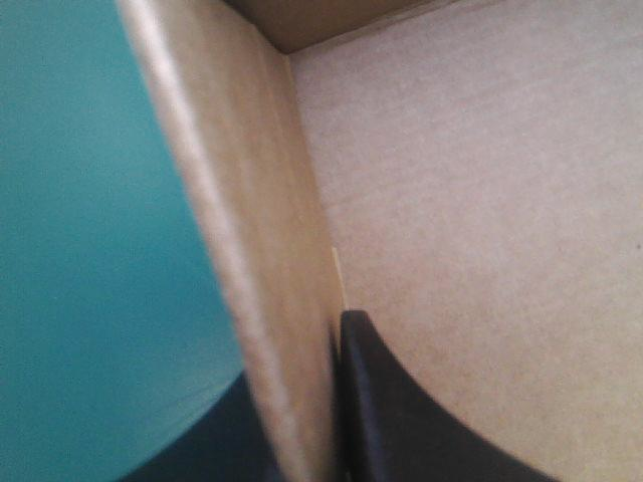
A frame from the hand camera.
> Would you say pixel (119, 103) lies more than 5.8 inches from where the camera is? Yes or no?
Yes
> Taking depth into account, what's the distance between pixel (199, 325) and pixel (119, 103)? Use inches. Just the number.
5.0
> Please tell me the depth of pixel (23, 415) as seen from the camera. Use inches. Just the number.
11.0
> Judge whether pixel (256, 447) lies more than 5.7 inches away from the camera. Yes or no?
No
